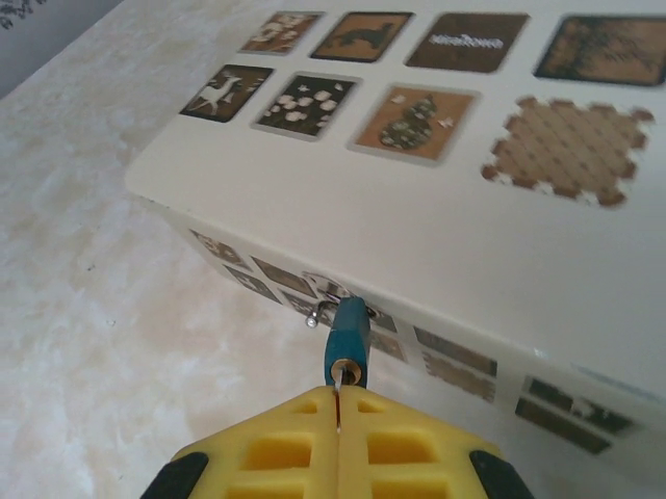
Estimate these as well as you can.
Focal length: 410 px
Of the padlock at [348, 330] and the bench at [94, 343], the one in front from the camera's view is the padlock.
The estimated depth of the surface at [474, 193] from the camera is 12.5 centimetres.
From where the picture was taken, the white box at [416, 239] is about 12.3 centimetres away.
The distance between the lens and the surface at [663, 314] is 9.3 centimetres.
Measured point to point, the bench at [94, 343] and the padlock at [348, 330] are 21.0 centimetres apart.
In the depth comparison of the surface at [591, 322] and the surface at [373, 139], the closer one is the surface at [591, 322].
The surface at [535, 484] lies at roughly 14.9 centimetres from the camera.
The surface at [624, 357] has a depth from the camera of 9.1 centimetres.
